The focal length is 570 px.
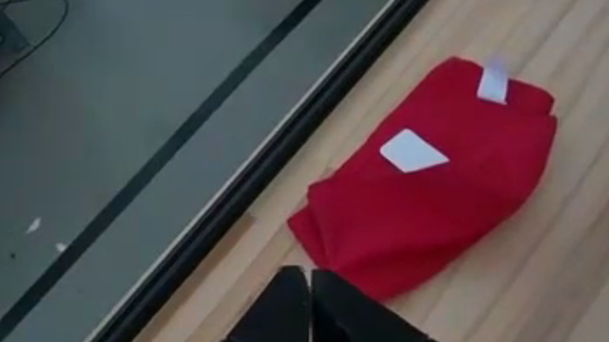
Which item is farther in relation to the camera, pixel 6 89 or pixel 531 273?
pixel 6 89

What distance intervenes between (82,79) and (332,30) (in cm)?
102.4

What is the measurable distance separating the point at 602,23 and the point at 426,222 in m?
0.274

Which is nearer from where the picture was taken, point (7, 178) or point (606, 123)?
point (606, 123)

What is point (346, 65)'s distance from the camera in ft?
1.888

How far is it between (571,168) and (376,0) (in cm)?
165.0

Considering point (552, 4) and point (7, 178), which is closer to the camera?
point (552, 4)

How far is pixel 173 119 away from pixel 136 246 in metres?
0.499

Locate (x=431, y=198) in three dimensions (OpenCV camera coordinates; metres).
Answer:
(0.091, 0.020, 0.419)

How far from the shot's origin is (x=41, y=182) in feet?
6.339

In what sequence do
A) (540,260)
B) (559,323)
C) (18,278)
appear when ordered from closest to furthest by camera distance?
(559,323) < (540,260) < (18,278)

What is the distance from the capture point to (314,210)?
1.487ft

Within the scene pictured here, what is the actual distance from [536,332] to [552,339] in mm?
10

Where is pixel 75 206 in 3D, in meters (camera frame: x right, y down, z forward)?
(-0.760, 0.118, 1.811)

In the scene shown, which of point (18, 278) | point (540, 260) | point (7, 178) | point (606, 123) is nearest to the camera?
point (540, 260)

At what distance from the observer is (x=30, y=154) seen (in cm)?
204.0

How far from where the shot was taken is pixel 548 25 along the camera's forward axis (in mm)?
556

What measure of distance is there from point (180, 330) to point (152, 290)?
0.044 m

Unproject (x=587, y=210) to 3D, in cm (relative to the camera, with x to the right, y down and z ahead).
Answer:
(20.8, 3.0, 43.5)

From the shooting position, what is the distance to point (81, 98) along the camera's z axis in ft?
7.075

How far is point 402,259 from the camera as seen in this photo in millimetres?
422

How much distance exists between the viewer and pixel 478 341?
397 mm

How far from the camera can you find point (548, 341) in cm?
38.5
